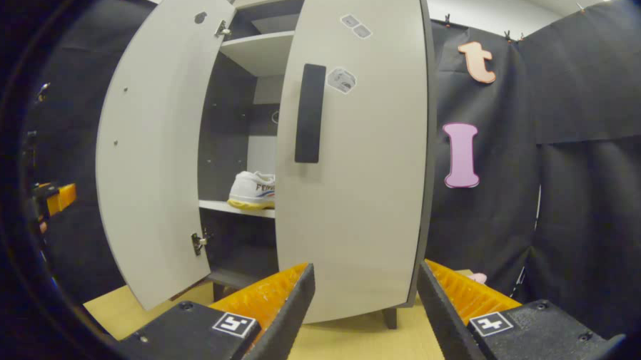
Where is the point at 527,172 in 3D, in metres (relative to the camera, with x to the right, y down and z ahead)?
(0.934, -0.039, 0.723)

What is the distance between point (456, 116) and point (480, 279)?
0.742 m

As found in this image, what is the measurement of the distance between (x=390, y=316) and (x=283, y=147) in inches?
18.29

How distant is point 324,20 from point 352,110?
22.5 cm

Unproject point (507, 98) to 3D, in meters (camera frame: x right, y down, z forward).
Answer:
(0.857, -0.444, 0.738)

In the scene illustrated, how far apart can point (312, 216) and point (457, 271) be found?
868mm

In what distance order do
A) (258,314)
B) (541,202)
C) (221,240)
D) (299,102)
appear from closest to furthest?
(258,314) < (299,102) < (221,240) < (541,202)

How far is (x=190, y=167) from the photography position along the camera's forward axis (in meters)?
0.452

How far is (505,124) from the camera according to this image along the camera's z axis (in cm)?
75.3

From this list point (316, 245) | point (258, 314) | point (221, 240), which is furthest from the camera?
point (221, 240)

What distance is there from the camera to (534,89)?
0.645 meters

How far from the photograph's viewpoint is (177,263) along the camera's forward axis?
0.391 metres

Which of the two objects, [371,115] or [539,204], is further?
[539,204]

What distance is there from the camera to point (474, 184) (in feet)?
2.617

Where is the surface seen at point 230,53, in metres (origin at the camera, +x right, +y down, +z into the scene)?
(-0.262, -0.378, 0.495)

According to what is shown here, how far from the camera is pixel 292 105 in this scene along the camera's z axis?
34.5 centimetres

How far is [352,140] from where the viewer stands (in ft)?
1.174

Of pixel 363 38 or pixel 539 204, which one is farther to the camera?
pixel 539 204

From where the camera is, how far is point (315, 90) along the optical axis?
0.325 metres

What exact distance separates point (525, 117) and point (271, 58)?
3.615ft

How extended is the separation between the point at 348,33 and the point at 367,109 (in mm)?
181

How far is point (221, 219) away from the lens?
57.8cm
